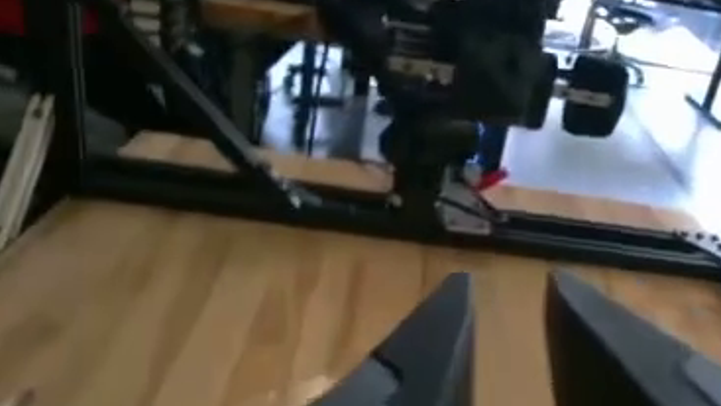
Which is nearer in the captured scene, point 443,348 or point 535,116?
point 443,348

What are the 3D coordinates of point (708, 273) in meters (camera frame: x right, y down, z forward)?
(0.392, 0.080, 0.669)

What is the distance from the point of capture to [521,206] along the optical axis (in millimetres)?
756

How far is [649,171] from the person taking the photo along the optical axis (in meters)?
3.083

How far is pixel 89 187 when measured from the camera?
70.2cm

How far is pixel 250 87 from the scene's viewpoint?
1.795 meters

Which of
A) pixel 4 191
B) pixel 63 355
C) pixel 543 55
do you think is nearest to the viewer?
pixel 543 55

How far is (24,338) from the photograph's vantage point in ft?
1.678

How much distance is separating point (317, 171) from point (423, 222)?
17.2cm

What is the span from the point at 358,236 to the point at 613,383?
0.621m

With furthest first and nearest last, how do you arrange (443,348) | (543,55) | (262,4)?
1. (262,4)
2. (543,55)
3. (443,348)

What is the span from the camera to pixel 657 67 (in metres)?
4.288

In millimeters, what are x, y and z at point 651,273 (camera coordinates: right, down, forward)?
(325, 79, 673)

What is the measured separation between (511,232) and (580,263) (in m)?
0.083

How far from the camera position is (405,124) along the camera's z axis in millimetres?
658

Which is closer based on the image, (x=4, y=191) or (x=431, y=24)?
(x=431, y=24)

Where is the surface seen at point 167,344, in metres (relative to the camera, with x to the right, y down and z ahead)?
(-0.144, 0.108, 0.519)

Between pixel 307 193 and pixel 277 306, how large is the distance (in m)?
0.165

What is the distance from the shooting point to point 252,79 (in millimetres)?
1787

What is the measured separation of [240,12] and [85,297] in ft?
3.976

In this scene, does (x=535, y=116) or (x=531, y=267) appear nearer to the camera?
(x=535, y=116)

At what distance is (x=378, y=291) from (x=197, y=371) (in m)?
0.179

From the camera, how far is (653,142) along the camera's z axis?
345.8 cm
